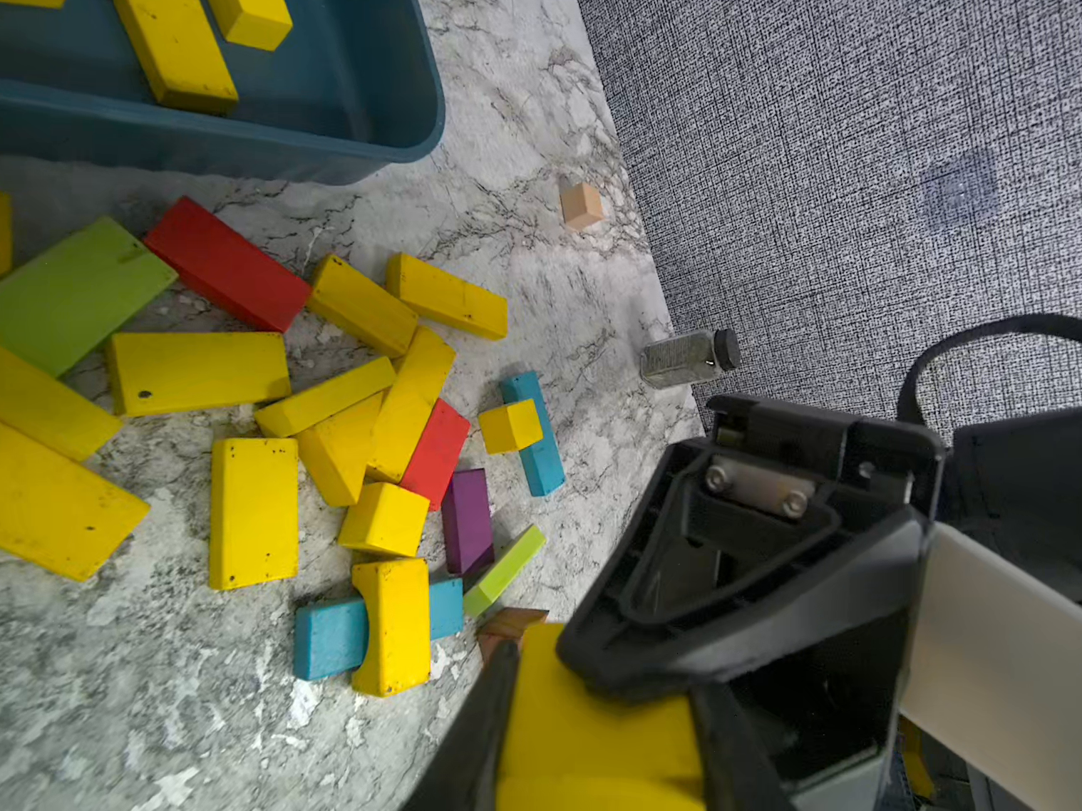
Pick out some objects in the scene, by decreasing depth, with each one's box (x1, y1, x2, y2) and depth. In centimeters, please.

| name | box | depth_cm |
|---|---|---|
| blue wooden block | [500, 371, 565, 497] | 36.8 |
| purple wooden block | [441, 469, 495, 576] | 29.8 |
| red wooden block | [400, 399, 471, 511] | 28.4 |
| red wooden block | [145, 197, 312, 333] | 20.7 |

